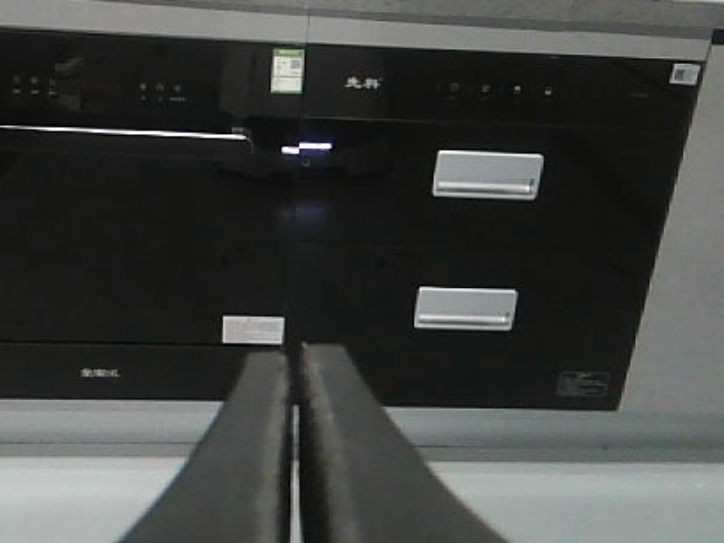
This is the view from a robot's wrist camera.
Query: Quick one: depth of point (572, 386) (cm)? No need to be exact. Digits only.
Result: 157
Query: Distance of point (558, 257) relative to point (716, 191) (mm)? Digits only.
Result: 258
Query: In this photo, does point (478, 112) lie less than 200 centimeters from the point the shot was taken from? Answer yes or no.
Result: Yes.
